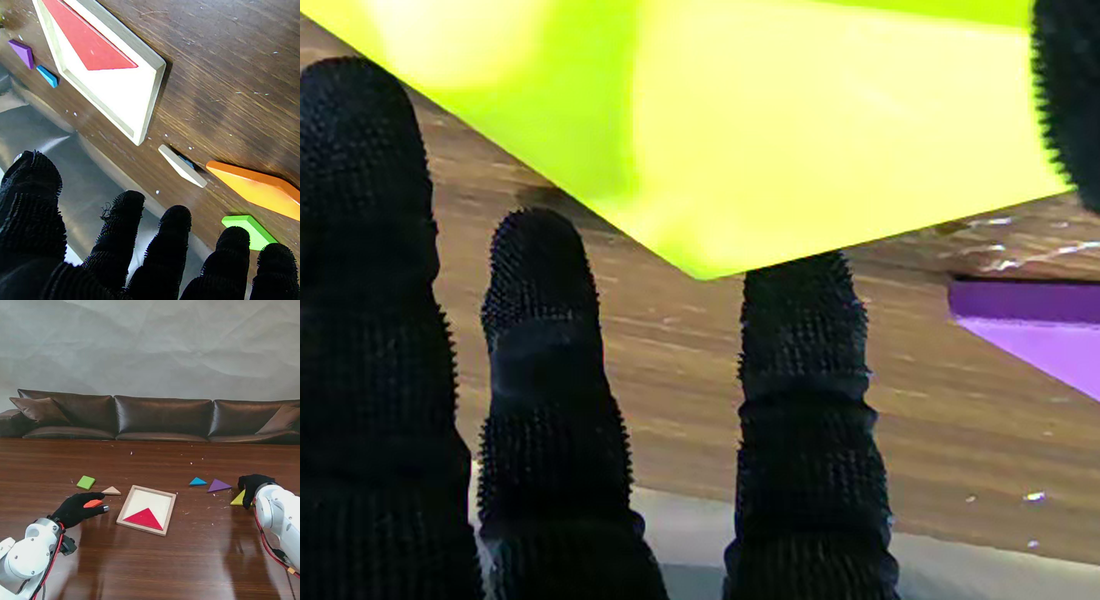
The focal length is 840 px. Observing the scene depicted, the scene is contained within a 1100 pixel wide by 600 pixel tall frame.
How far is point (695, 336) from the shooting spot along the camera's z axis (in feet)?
0.656

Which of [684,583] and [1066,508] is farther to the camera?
[684,583]

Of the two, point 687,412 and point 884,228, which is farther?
point 687,412

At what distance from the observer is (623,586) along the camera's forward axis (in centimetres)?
11.3

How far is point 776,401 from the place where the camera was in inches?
5.25

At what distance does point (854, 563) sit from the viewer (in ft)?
0.411

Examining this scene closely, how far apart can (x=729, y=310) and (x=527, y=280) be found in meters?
0.068

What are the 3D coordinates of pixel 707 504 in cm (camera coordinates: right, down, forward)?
(0.0, 7.8, 34.5)

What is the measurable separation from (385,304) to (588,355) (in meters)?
0.042

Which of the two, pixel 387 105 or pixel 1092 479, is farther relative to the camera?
pixel 1092 479

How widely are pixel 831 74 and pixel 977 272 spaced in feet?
0.240

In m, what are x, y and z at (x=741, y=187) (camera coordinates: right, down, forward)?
(0.005, -0.016, 0.124)

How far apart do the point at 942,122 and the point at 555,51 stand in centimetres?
4.7

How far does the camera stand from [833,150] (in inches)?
4.51

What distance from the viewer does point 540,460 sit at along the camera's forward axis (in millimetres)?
117

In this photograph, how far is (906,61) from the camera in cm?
9.8

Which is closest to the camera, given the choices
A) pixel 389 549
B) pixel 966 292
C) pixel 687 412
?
pixel 389 549

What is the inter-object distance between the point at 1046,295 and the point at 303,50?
132mm

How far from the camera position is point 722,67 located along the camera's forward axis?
10.0 cm

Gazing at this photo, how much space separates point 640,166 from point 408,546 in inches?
2.41

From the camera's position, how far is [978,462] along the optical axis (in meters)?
0.265

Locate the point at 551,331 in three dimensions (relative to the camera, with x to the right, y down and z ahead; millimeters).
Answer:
(-22, 5, 124)

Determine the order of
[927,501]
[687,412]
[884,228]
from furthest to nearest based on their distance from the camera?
[927,501] > [687,412] > [884,228]
